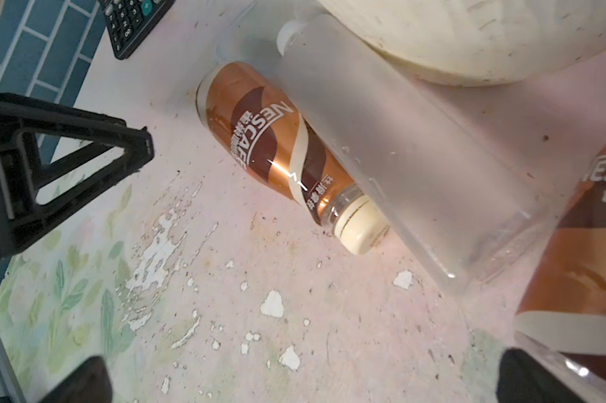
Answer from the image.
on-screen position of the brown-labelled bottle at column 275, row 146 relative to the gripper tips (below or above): above
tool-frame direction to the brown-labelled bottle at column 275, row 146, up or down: down
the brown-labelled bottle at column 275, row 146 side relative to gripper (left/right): left
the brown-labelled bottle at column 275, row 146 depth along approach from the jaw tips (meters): 0.166
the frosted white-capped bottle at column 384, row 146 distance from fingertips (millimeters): 127
